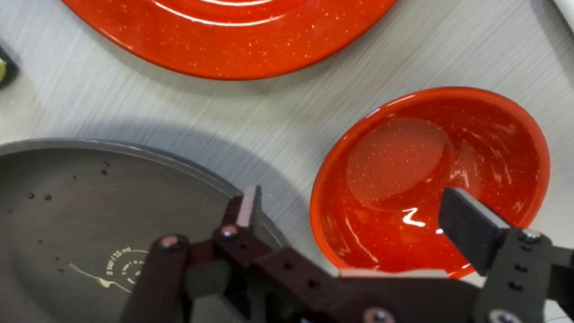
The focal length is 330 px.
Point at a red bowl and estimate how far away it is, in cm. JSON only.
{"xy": [451, 136], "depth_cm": 26.7}
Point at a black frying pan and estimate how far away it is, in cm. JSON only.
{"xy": [96, 195], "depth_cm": 27.6}
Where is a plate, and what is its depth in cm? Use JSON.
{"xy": [220, 39], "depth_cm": 21.2}
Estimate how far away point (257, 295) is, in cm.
9.6
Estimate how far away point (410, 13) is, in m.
0.226
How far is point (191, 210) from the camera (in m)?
0.286
